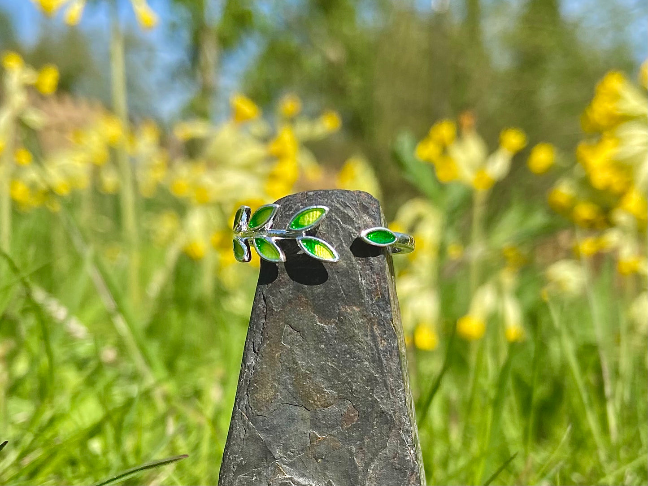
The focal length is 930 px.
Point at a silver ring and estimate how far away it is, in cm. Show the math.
Position in the image: (272, 235)
Opposite edges: (234, 231), (334, 248)
Span in pixels = √((334 − 234)² + (248 − 231)²) = 101 px
Real span ≈ 1.2 cm
Distance from the camera = focal length × real span / span in pixels = 930 × 1.2 / 101 = 11.0 cm
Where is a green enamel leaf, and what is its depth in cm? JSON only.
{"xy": [318, 249], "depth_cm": 10.6}
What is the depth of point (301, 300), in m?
0.11
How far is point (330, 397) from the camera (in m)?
0.11
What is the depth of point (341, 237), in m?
0.11
